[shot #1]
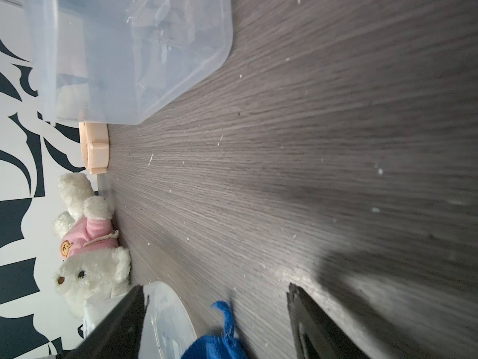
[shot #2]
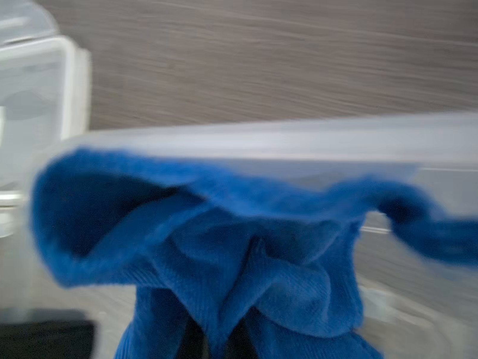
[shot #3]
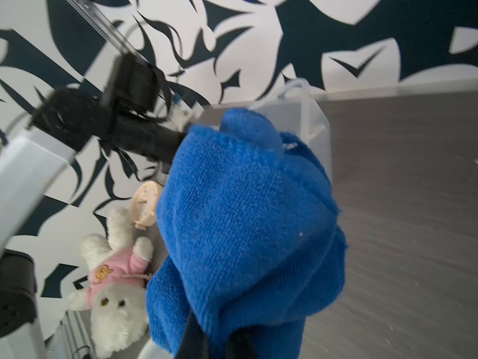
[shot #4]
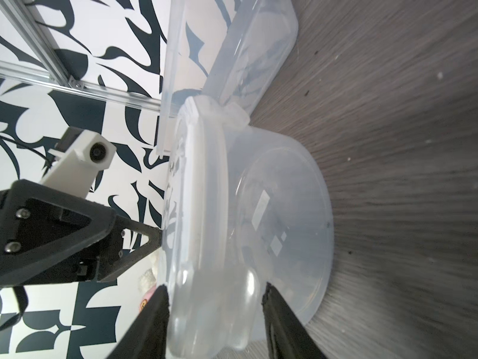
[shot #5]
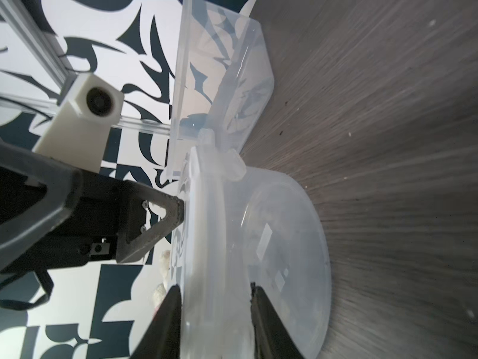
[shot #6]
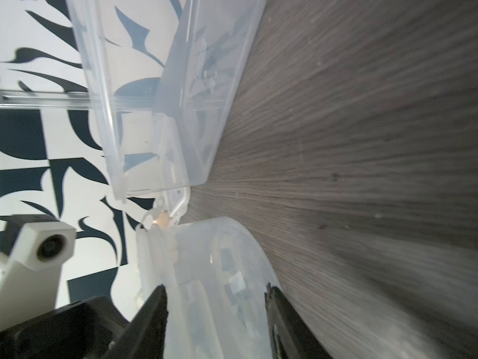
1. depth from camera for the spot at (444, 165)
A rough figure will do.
7 cm
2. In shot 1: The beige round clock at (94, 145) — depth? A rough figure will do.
39 cm
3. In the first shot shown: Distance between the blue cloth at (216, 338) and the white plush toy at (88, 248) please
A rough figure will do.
34 cm
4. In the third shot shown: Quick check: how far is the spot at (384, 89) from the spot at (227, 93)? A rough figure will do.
39 cm
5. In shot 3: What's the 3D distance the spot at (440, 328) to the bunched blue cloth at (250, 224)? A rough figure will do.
30 cm
